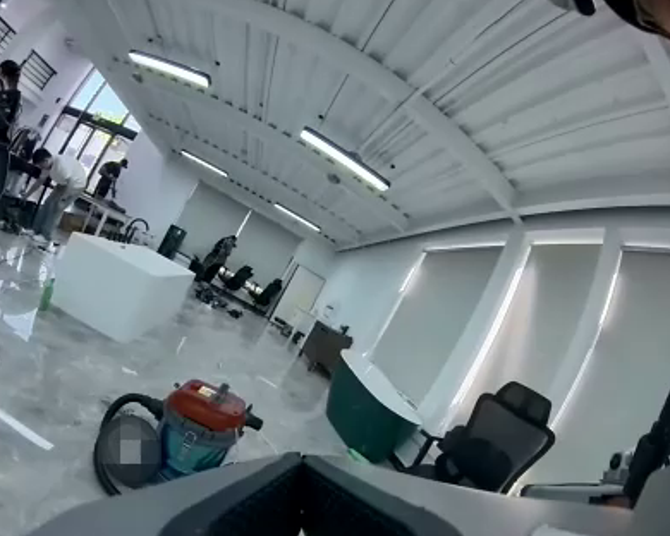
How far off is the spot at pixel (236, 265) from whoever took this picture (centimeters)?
617.6 centimeters
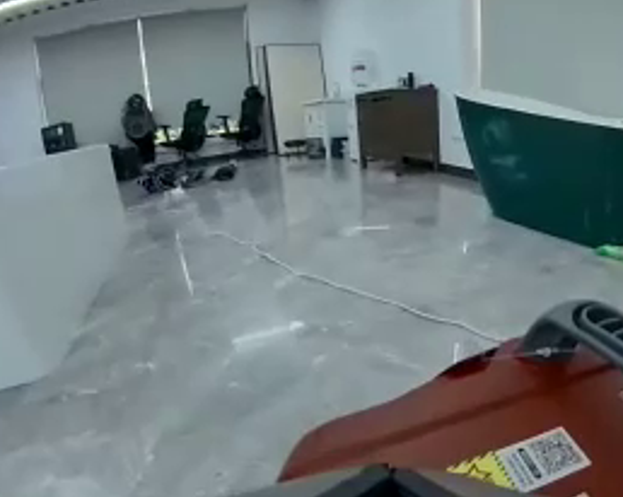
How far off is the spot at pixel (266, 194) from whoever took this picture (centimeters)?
288.0 centimeters
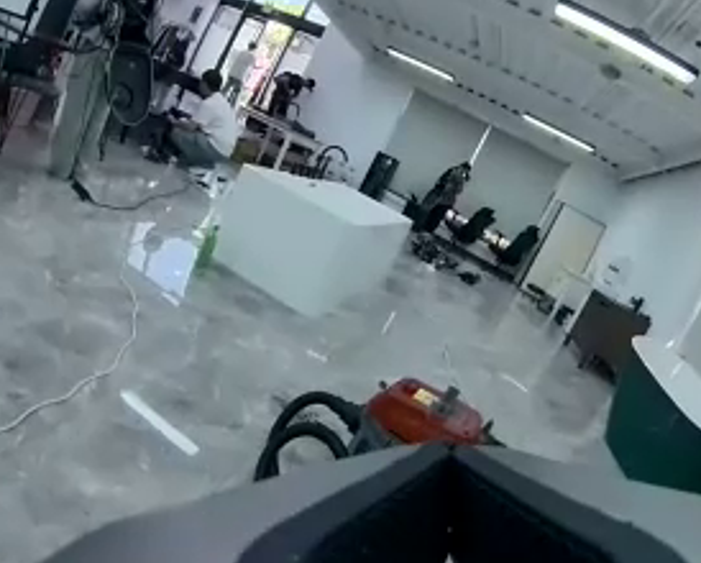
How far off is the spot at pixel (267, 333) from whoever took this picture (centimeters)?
178.1 centimeters
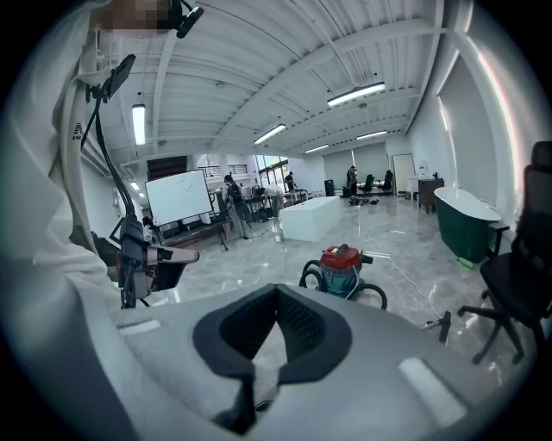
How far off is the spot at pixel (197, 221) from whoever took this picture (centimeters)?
408.6 centimeters
